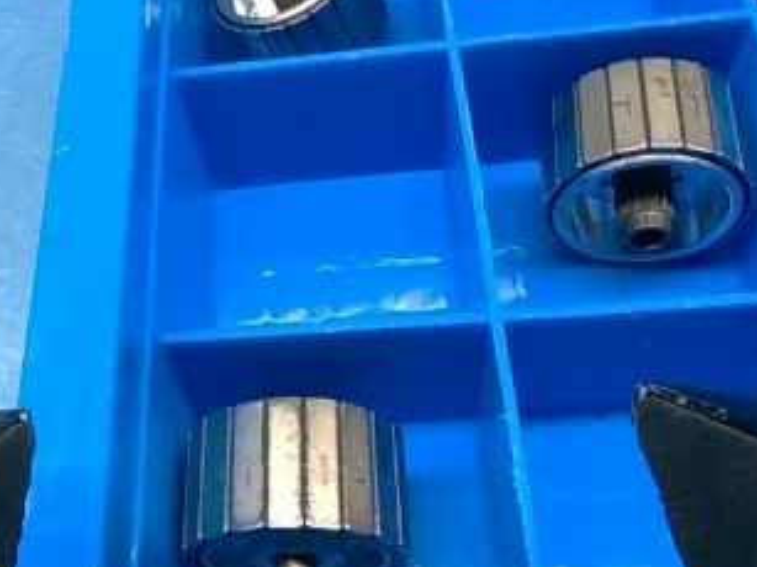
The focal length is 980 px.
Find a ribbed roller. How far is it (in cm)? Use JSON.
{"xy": [649, 171], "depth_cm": 16.0}
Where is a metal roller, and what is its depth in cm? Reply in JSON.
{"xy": [294, 509], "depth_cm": 13.5}
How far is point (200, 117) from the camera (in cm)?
18.3
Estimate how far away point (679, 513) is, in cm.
9.7
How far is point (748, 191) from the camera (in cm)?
15.8
